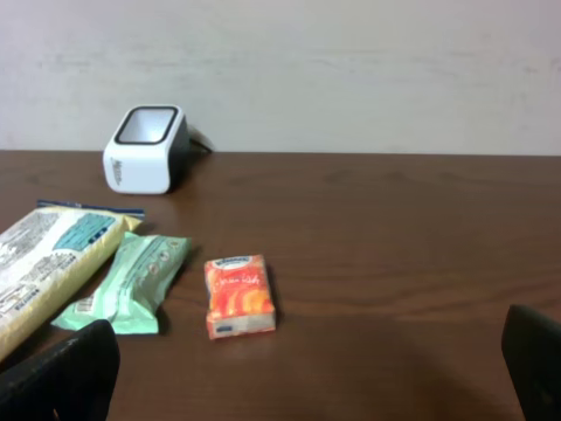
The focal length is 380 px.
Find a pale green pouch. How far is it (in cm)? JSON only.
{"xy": [129, 296], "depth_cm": 29.2}
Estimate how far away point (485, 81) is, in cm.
54.0
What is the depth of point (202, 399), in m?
0.256
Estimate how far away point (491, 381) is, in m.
0.263
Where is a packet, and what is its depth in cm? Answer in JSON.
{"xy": [1, 288], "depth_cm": 29.9}
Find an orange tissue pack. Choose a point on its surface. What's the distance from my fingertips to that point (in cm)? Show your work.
Where the fingertips would meet: at (299, 348), depth: about 9.5 cm
Orange tissue pack: at (240, 309), depth: about 28.8 cm
Ahead = object depth - fingertip depth = 28.8 - 9.5 = 19.3 cm
Right of the fingertips: about -4.5 cm
Down from the fingertips: about 4.2 cm
Total distance = sqrt(ahead^2 + right^2 + down^2) = sqrt(19.3^2 + (-4.5)^2 + 4.2^2) = 20.3 cm
